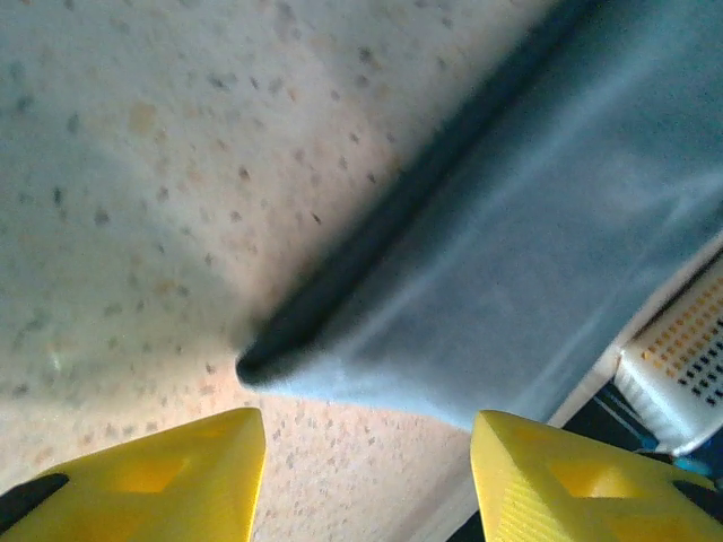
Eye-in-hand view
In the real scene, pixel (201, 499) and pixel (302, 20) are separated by 7.2 centimeters, point to point.
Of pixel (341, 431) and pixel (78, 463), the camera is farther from pixel (341, 431).
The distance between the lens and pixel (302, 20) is 6.6 centimeters.
